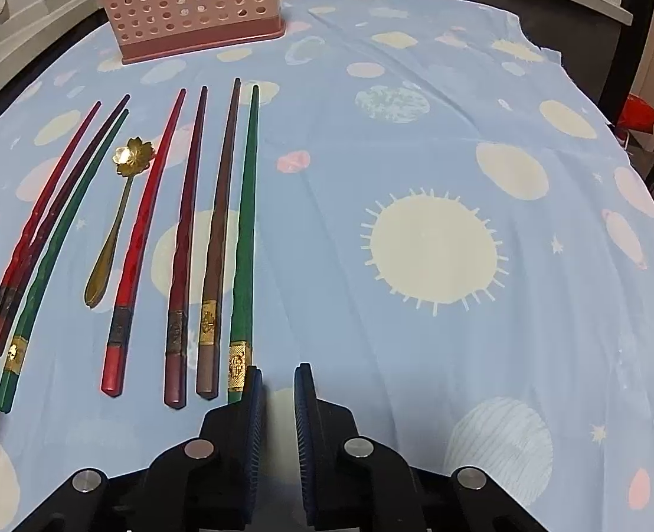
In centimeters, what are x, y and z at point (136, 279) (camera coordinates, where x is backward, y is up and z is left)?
(-15.4, -0.5, 8.8)

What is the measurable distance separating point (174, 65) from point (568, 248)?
0.35 meters

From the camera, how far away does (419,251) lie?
0.16 metres

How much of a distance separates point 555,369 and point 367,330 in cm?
8.5

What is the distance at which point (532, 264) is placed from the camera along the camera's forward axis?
15.8 cm

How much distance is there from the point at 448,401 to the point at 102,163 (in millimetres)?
248

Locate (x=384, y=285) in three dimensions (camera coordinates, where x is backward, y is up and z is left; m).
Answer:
(-0.152, -0.008, -0.024)

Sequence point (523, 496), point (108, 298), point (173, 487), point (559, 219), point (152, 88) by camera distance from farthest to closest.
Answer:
point (152, 88) > point (559, 219) > point (108, 298) > point (523, 496) > point (173, 487)

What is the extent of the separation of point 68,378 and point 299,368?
0.10 m

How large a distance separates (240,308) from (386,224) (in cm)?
7.8

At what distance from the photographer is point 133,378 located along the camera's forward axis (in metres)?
0.13

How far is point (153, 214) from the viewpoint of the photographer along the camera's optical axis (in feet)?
0.59

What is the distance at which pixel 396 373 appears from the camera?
130 millimetres

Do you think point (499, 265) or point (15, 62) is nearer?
point (499, 265)

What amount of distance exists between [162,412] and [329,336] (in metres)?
0.07

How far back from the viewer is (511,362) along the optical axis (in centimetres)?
13.1

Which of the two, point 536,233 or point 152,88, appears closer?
point 536,233

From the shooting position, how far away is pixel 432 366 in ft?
0.43

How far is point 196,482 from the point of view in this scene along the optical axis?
6.4 centimetres

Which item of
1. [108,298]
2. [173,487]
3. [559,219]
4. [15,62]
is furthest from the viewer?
[15,62]

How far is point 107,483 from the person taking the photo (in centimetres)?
5.7

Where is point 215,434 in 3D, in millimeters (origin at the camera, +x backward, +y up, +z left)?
(-81, -42, 27)

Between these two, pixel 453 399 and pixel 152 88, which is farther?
pixel 152 88
